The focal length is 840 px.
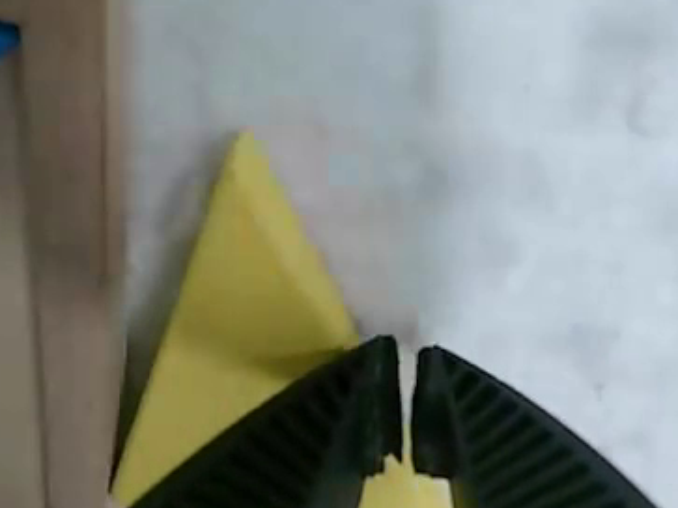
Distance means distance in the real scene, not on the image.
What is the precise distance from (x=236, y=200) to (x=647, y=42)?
56mm

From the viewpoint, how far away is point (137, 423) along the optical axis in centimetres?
14.0

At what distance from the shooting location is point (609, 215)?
0.367 feet

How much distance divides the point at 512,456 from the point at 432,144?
0.041 meters

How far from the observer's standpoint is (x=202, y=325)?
0.420ft

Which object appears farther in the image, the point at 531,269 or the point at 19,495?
the point at 19,495

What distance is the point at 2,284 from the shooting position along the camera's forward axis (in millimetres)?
129

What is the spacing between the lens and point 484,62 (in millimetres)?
103

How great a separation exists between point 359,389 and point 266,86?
0.137ft

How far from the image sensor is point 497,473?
0.097m

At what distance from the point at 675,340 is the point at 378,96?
0.058m

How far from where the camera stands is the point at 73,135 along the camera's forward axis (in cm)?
10.8

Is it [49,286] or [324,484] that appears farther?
[49,286]

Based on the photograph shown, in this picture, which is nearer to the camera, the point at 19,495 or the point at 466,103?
the point at 466,103

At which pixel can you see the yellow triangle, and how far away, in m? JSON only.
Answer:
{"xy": [241, 303], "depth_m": 0.125}

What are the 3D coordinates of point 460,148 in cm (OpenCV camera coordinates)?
(1.6, -1.4, 10.9)

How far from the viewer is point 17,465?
150 millimetres

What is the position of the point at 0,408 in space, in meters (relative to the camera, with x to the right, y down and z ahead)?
(-0.054, 0.025, 0.143)
